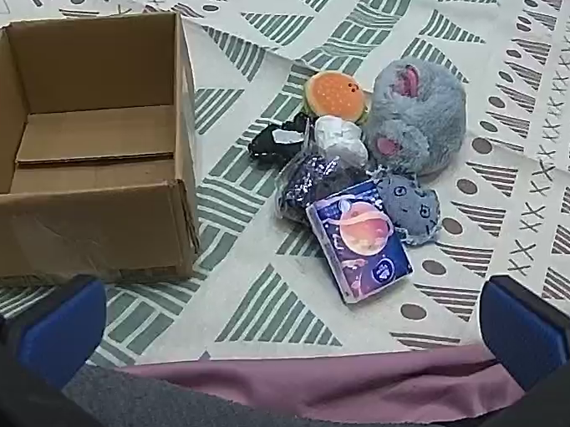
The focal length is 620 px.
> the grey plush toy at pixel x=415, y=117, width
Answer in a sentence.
I'd estimate 79 mm.
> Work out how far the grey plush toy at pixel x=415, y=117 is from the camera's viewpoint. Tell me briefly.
470 mm from the camera.
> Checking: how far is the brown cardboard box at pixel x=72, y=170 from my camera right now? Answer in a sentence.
The brown cardboard box at pixel x=72, y=170 sits about 481 mm away.
